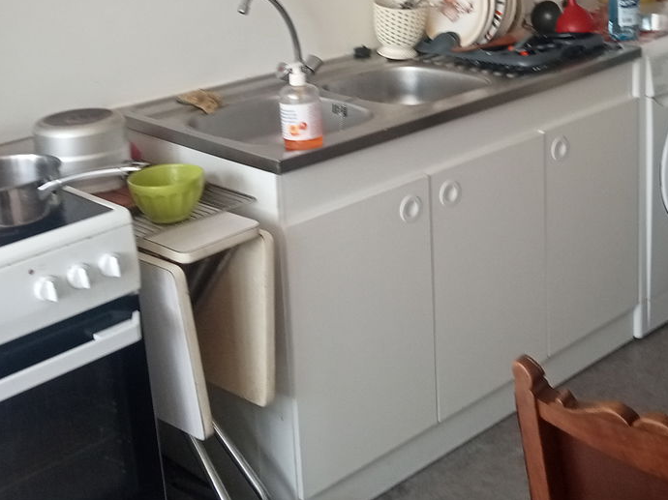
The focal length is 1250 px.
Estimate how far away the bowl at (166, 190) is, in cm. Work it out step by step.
Edges: (126, 184), (205, 184)
True span ≈ 14.8 cm
Span in the image = 205 - 126 = 79 px
Distance = focal length · true span / span in the image = 1250 · 14.8 / 79 = 234.2 cm
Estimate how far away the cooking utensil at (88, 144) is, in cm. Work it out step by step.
Edges: (33, 150), (131, 150)
True span ≈ 20.3 cm
Span in the image = 131 - 33 = 98 px
Distance = focal length · true span / span in the image = 1250 · 20.3 / 98 = 258.9 cm
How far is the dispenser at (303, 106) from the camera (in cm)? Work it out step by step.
Edges: (295, 62), (304, 150)
True span ≈ 17.9 cm
Span in the image = √((304 - 295)² + (150 - 62)²) = 88 px
Distance = focal length · true span / span in the image = 1250 · 17.9 / 88 = 254.3 cm
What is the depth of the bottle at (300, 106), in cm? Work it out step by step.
Edges: (295, 62), (304, 150)
True span ≈ 17.9 cm
Span in the image = √((304 - 295)² + (150 - 62)²) = 88 px
Distance = focal length · true span / span in the image = 1250 · 17.9 / 88 = 254.3 cm
